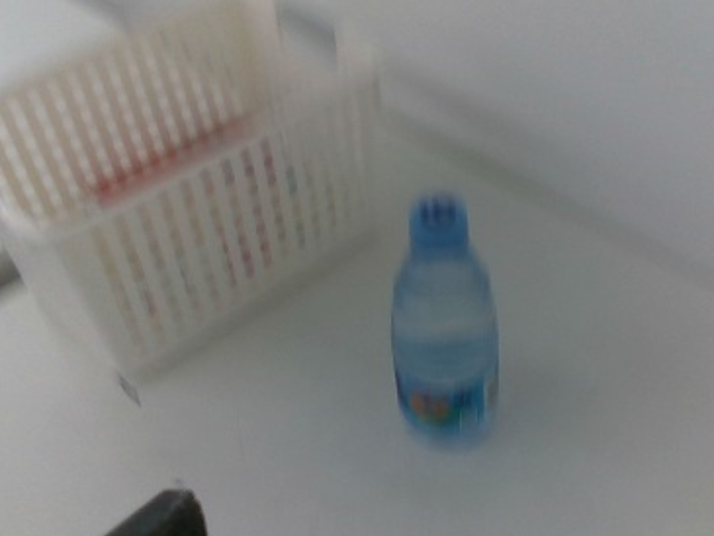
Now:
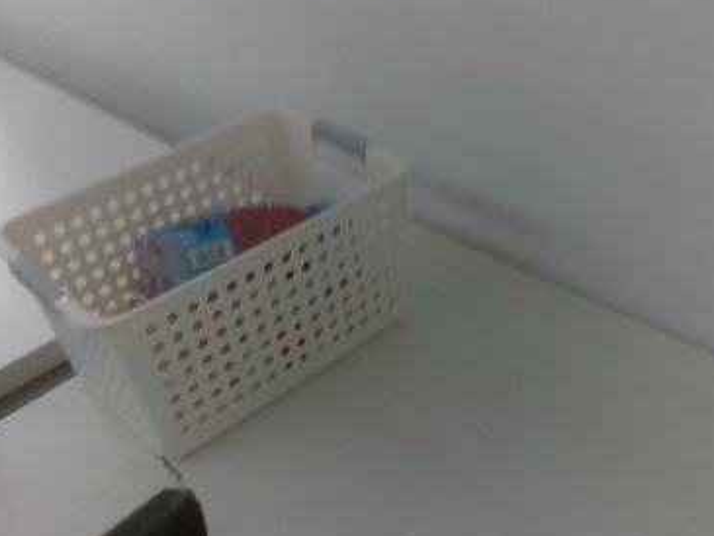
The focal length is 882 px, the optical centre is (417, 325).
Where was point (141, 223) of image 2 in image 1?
[92, 125]
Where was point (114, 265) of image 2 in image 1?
[65, 171]
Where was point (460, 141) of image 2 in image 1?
[439, 33]
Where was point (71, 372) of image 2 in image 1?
[19, 284]
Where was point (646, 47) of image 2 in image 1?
out of view
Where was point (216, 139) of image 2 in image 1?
[170, 26]
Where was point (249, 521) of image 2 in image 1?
[213, 446]
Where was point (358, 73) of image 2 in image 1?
out of view
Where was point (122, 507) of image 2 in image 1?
[77, 430]
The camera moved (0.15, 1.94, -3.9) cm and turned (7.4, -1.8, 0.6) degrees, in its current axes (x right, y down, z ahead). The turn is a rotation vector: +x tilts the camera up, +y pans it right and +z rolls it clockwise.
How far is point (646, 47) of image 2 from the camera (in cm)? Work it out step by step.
Same point in image 1: out of view, so can't triangulate
Estimated depth ≈ 59.7 cm
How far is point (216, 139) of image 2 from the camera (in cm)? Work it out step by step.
Same point in image 1: (170, 26)
Lens distortion: small
Without the rotation = (170, 26) rotated by (-7.4, 1.8, -0.6) degrees = (205, 153)
Shift in y = 153 − 139 = 14 px
Pixels from centre = 153 − 325 = -172 px
Depth = (focal length × move down − pixels from centre × move ahead) ÷ shift = (882 × 1.94 − (-172) × (-3.9)) ÷ 14 = (1711.08 − 670.8) ÷ 14 = 1040.28 ÷ 14 = 74.3 cm
